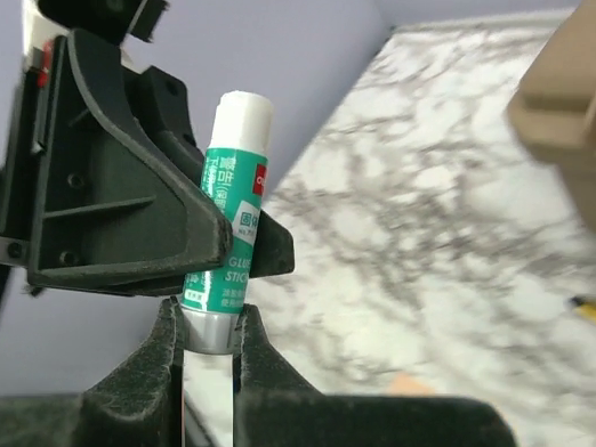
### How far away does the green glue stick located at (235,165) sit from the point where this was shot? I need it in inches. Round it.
5 inches

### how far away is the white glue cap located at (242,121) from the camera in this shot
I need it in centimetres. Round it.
13 centimetres

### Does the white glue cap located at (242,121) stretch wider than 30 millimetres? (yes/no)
no

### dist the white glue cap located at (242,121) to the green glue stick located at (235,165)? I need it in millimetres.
13 millimetres

